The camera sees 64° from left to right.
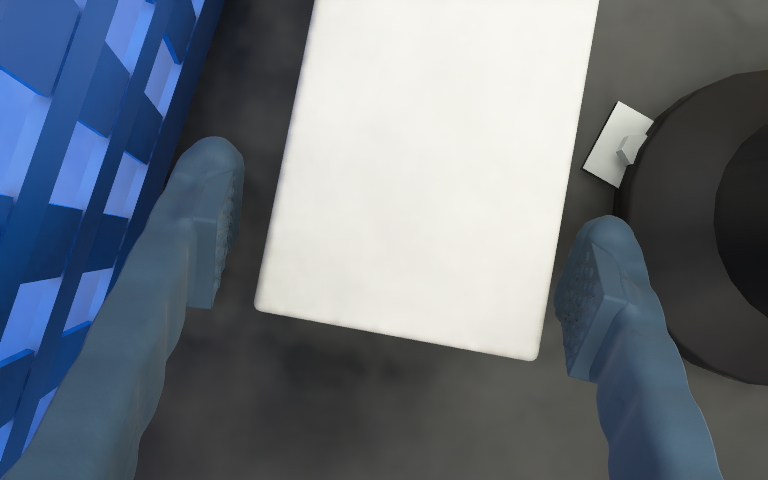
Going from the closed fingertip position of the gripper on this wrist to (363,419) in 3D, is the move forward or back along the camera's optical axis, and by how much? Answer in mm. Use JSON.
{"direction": "forward", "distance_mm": 37}

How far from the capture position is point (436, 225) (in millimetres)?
148

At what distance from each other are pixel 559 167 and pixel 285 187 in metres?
0.067

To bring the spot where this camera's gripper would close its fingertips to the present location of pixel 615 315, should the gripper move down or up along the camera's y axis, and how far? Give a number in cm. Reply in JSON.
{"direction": "down", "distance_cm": 2.0}

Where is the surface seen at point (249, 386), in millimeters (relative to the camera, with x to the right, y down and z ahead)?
(-46, 51, 212)

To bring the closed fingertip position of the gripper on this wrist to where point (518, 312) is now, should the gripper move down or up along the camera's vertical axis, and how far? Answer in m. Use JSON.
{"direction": "down", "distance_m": 0.021}

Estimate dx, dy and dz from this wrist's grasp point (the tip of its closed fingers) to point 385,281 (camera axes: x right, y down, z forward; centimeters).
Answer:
(-0.6, 1.3, -3.0)

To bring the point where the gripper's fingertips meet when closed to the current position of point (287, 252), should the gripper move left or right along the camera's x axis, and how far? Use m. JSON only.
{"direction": "left", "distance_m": 0.029}

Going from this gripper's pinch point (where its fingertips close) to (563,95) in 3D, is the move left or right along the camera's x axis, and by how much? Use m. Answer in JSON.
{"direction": "right", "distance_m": 0.038}

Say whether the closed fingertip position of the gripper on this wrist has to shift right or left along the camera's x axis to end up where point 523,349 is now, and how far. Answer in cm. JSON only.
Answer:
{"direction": "right", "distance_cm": 2.7}

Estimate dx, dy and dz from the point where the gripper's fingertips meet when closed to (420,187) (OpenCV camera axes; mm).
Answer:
(3, -10, -28)

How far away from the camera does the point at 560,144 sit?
0.151 m

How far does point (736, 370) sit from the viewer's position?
207 millimetres

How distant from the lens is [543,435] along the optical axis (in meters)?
0.217

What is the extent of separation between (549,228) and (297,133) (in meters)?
0.065

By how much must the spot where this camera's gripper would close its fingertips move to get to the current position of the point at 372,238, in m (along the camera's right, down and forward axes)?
(-0.009, 0.003, -0.030)

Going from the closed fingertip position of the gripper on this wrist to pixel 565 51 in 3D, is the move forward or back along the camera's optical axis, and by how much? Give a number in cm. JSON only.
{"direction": "back", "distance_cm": 2.4}

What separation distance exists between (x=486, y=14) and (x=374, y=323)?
81 mm

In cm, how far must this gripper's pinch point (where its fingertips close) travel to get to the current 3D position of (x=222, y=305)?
7.7

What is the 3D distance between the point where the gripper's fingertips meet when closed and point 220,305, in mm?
77
